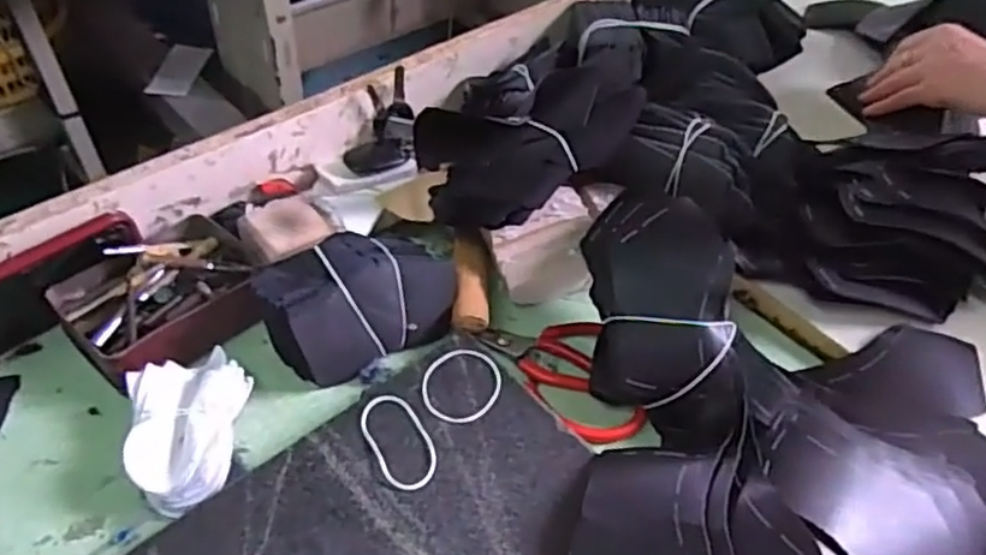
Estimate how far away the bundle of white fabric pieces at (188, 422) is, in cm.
47.9
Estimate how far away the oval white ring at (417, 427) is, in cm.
47.4
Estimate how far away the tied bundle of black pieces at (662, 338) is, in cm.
50.9
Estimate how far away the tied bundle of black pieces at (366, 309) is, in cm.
53.2
